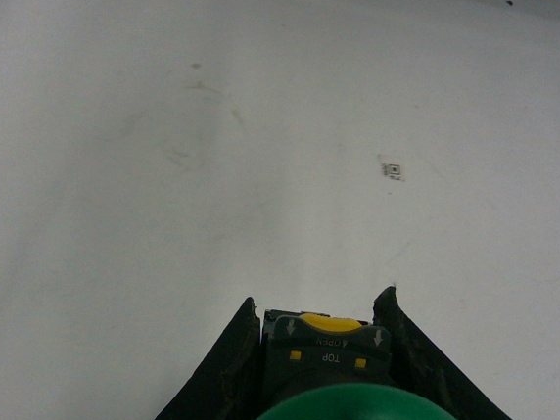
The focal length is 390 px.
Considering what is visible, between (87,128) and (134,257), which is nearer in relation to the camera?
(134,257)

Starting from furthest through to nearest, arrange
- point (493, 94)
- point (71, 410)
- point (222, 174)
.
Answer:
point (493, 94), point (222, 174), point (71, 410)

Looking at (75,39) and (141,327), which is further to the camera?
(75,39)

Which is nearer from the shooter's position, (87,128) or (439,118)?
(87,128)

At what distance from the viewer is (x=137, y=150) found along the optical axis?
0.806 feet

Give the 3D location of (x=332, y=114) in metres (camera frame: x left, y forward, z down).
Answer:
(-0.038, 0.282, -0.068)

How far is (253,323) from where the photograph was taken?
0.081 m

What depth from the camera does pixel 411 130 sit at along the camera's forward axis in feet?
0.944

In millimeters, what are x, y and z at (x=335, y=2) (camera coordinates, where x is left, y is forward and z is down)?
(-47, 334, -175)

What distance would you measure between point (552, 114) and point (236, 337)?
0.353 meters

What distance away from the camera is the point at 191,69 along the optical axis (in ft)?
0.921

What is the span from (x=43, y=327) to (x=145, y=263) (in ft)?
0.187

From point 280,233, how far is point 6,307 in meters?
0.148

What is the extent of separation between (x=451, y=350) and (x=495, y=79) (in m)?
0.232

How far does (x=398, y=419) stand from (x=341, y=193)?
20.1 centimetres

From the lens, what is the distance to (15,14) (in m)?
0.279

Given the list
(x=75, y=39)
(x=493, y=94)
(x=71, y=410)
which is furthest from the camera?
(x=493, y=94)

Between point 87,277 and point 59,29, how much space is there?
0.610 feet

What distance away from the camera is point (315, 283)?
225 mm

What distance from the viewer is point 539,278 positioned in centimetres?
25.2

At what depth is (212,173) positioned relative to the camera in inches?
9.69

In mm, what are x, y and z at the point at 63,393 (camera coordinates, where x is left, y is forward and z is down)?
(103, 183, 87)

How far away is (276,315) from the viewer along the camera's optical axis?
0.087 meters
